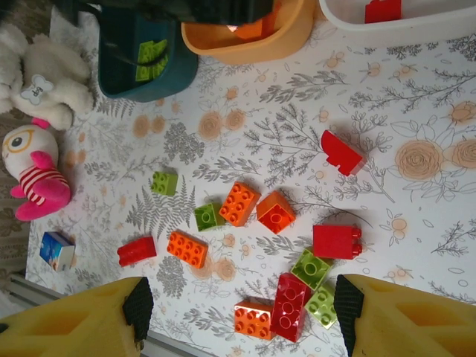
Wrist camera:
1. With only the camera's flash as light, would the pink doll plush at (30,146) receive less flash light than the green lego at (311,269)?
yes
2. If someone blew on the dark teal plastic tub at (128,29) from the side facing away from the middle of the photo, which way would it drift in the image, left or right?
right
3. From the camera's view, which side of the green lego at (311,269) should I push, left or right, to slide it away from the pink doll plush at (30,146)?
left
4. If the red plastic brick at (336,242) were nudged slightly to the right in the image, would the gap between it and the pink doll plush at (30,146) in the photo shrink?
no
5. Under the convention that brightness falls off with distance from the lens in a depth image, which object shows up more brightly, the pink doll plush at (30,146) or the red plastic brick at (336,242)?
the red plastic brick
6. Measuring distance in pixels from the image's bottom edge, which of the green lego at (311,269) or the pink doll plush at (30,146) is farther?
the pink doll plush
